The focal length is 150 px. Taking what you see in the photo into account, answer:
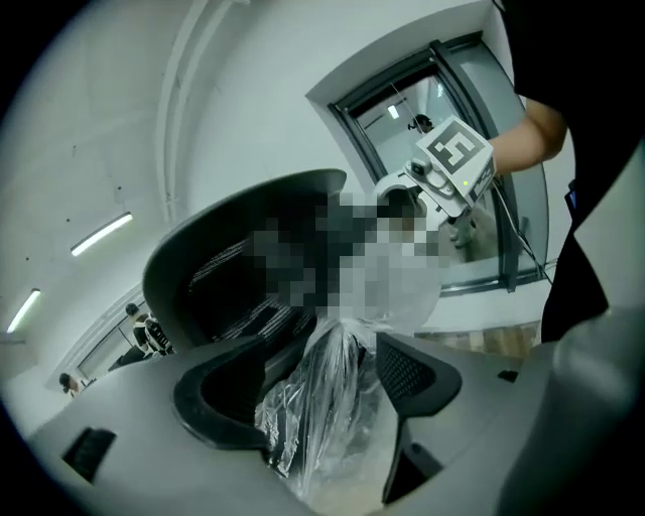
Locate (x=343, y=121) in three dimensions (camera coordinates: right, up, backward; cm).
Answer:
(13.3, 89.6, -79.2)

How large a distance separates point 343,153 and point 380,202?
687mm

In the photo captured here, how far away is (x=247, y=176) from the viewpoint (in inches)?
46.55

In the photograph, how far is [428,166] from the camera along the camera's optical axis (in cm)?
14.6

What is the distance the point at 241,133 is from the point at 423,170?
56.97 inches

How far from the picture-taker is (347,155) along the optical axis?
0.740 metres

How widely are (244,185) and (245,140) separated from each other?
0.416 metres

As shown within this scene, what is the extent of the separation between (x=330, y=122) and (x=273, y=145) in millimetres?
416

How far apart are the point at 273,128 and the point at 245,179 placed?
1.903 feet

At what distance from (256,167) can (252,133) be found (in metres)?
0.272

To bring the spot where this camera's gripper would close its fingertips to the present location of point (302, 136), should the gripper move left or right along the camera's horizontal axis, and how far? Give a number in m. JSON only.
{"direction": "left", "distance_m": 0.125}

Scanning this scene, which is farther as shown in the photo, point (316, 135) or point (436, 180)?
point (316, 135)

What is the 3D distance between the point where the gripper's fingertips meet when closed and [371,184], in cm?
98.6

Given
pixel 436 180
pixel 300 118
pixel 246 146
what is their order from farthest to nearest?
1. pixel 246 146
2. pixel 300 118
3. pixel 436 180

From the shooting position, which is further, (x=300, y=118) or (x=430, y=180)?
(x=300, y=118)

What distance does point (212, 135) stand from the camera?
1.124 metres

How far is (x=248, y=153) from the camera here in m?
1.031

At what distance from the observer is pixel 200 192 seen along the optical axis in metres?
1.889

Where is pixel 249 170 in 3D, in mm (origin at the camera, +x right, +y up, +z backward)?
(-628, 752, -1128)

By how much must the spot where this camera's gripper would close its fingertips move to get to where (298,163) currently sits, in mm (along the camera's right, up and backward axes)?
(-160, 655, -759)

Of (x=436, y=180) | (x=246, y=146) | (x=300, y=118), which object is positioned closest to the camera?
(x=436, y=180)

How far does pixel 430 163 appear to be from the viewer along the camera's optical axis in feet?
0.473

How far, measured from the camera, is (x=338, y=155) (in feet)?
2.380

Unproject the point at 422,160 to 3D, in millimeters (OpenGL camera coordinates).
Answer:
(119, 117, -144)

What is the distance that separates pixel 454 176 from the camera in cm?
12.7

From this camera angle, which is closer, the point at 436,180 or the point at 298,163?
the point at 436,180
